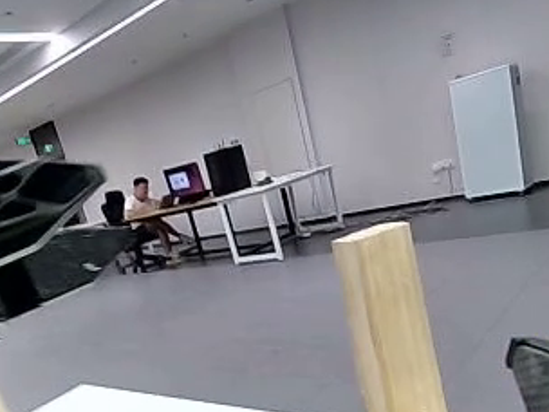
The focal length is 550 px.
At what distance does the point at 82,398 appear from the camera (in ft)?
2.471

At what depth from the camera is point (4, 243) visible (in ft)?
0.526

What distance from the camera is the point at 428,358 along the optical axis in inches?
8.68

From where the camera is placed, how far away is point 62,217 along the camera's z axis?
0.540 ft

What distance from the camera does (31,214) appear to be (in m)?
0.161

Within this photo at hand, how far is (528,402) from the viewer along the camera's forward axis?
0.089 meters
